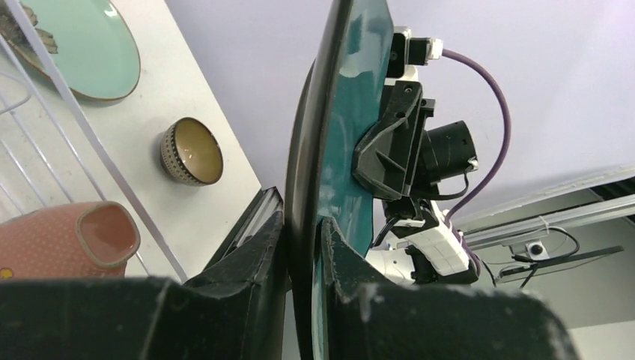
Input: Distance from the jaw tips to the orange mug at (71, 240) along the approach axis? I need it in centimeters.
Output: Still 2.9 cm.
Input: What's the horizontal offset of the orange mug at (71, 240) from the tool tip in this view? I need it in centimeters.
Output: My estimate is 16.8 cm to the left.
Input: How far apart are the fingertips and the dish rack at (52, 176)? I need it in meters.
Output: The dish rack at (52, 176) is 0.349 m away.
